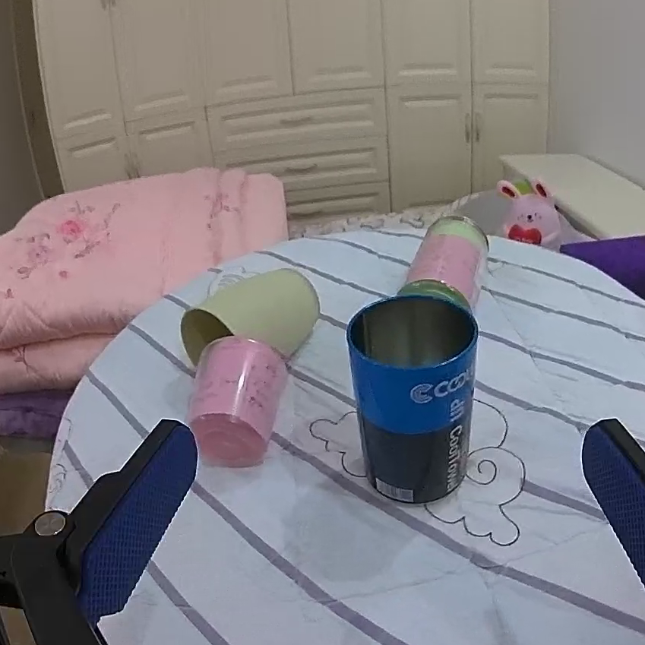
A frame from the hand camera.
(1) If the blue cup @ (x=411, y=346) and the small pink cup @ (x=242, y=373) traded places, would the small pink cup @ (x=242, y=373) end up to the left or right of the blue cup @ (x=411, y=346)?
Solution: Right.
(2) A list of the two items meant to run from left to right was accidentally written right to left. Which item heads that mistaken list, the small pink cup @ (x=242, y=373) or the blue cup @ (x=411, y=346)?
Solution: The blue cup.
